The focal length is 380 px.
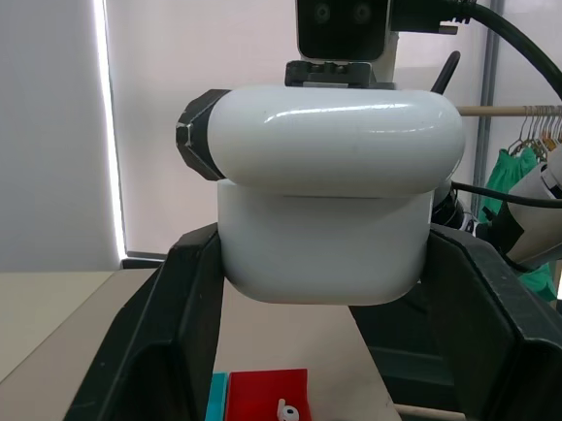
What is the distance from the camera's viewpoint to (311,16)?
153mm

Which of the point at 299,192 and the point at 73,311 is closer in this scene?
the point at 299,192

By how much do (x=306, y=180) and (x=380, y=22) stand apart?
10.7cm

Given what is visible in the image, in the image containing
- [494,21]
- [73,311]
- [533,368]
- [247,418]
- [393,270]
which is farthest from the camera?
[73,311]

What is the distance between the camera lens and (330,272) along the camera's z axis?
9.1cm

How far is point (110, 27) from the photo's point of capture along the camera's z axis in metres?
0.94

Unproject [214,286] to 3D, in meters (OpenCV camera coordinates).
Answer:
(-0.015, 0.017, 0.087)

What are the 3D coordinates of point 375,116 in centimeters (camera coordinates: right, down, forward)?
(1.7, -1.7, 7.1)

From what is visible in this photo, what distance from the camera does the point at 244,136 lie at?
0.238ft

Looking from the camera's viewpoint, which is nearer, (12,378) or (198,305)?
(198,305)

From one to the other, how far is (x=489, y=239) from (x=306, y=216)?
29.8cm

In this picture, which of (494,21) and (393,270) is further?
(494,21)

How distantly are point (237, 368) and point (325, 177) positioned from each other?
0.37 m

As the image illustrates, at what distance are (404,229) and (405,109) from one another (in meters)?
0.03

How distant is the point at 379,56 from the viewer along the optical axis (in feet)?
0.52

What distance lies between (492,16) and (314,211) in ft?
0.41

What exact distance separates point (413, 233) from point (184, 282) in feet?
0.17

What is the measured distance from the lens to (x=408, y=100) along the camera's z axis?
2.88 inches

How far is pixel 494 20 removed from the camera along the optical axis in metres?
0.15

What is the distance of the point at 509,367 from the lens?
0.201 ft

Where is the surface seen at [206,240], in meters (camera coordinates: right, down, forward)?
(-0.017, 0.007, 0.089)

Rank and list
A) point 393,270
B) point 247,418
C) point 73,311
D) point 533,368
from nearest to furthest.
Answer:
point 533,368
point 393,270
point 247,418
point 73,311

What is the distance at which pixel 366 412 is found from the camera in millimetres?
329
